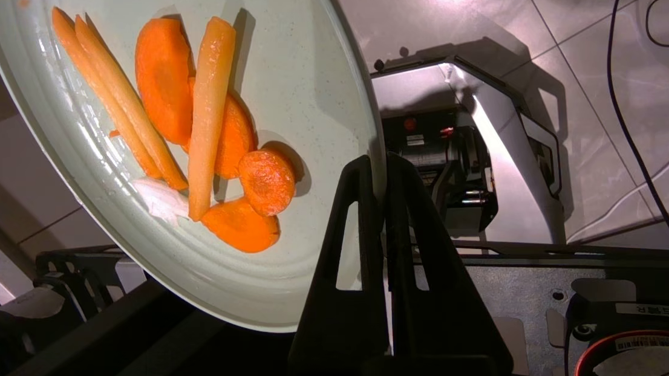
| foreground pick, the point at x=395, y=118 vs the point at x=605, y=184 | The point at x=395, y=118 |
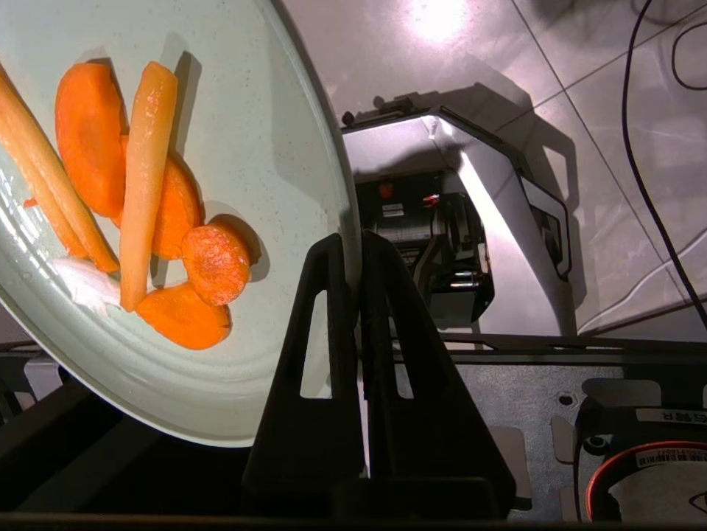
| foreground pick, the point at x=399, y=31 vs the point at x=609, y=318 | The point at x=399, y=31 |
